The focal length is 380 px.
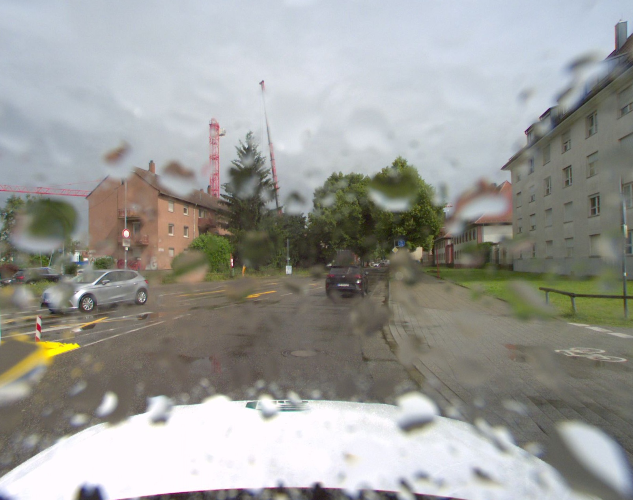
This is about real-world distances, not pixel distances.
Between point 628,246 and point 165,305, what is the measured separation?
86.2 ft

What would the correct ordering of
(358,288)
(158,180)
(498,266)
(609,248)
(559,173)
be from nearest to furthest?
(358,288) → (609,248) → (559,173) → (158,180) → (498,266)

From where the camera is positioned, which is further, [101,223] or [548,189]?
[101,223]

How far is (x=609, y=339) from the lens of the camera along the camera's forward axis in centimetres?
794

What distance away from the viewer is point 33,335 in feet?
20.8

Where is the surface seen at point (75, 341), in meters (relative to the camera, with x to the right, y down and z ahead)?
(-4.77, 1.78, 6.96)

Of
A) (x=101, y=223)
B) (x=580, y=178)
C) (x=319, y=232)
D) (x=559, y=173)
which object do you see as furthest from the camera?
(x=319, y=232)

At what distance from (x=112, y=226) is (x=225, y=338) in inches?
1564

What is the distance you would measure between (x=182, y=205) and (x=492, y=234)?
46.0m

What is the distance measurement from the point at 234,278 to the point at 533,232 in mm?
28827

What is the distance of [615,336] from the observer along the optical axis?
8.24 meters

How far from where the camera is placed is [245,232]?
1772 inches

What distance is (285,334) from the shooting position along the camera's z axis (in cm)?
819

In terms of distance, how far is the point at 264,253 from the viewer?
47133mm

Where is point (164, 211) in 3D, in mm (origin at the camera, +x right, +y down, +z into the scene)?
(-17303, -4291, 41078)

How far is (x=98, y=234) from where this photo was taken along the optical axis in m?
41.0

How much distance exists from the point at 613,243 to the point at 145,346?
28.7 metres

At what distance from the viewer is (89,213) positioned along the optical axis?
41393 millimetres

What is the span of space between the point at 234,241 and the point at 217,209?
5140mm

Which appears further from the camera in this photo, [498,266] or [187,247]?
[498,266]

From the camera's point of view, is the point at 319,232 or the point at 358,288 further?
the point at 319,232

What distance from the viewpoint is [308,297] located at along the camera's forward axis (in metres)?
17.9

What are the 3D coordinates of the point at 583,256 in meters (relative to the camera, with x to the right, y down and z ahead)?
(18.66, 0.45, 29.86)
